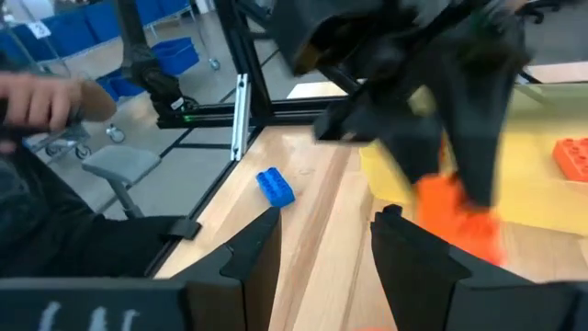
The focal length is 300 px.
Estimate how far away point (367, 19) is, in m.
0.155
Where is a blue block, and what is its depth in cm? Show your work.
Pixel: (277, 189)
Endpoints: (264, 195), (285, 181)
Size in pixels = sqrt((285 - 264)**2 + (195 - 181)**2) = 25 px
True size ~ 3.3 cm
Depth = focal length * true size / size in pixels = 300 * 3.3 / 25 = 39.6 cm
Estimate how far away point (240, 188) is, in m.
0.446
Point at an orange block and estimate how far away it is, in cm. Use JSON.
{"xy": [571, 150], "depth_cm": 32.0}
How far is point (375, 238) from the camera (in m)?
0.098
